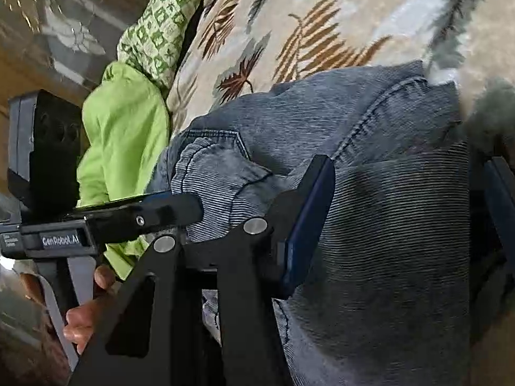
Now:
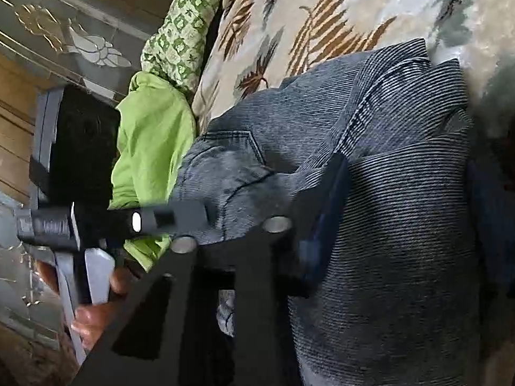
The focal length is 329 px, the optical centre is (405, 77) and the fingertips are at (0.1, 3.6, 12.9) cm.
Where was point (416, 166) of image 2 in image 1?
[422, 172]
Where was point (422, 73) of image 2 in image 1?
[424, 92]
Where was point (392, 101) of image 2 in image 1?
[397, 115]
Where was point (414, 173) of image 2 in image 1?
[421, 178]
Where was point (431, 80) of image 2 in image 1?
[434, 99]
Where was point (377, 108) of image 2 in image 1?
[382, 121]
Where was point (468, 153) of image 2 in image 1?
[469, 163]
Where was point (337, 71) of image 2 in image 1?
[335, 82]
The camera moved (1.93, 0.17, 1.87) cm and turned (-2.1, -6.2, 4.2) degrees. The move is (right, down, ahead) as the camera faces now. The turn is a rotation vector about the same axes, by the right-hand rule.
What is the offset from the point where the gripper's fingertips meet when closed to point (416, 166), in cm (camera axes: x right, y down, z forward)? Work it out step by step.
In image 1: (422, 172)
Lens distortion: small
Without the rotation = (422, 172) rotated by (2.1, 6.2, -4.2) degrees = (464, 157)
Shift in x = 464 - 416 = 48 px
Pixels from centre = 464 - 405 = 59 px
Depth = (focal length × move right - pixels from centre × move ahead) / shift = (329 × 1.93 - 59 × 1.87) / 48 = (634.97 - 110.33) / 48 = 524.64 / 48 = 10.9 cm
Right of the camera = (x - centre x) × depth / focal length = (416 - 405) × 10.9 / 329 = 0.4 cm
Down from the camera = (y - centre y) × depth / focal length = (166 - 77) × 10.9 / 329 = 2.9 cm
From the fingertips = (right, down, depth) - fingertips = (0.4, 2.9, 10.9) - (0.1, 3.6, 12.9) = (0.3, -0.7, -2.0) cm
Would the fingertips close on that exact spot? maybe
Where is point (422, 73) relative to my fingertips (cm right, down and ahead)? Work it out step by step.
In image 1: (424, 92)
Lens distortion: small
Without the rotation = (424, 92) rotated by (2.1, 6.2, -4.2) degrees = (461, 77)
Shift in x = 461 - 422 = 39 px
Pixels from centre = 461 - 405 = 56 px
Depth = (focal length × move right - pixels from centre × move ahead) / shift = (329 × 1.93 - 56 × 1.87) / 39 = (634.97 - 104.72) / 39 = 530.25 / 39 = 13.6 cm
Right of the camera = (x - centre x) × depth / focal length = (422 - 405) × 13.6 / 329 = 0.7 cm
Down from the camera = (y - centre y) × depth / focal length = (73 - 77) × 13.6 / 329 = -0.2 cm
From the fingertips = (right, down, depth) - fingertips = (0.7, -0.2, 13.6) - (0.1, 3.6, 12.9) = (0.6, -3.8, 0.7) cm
Would the fingertips close on that exact spot? no
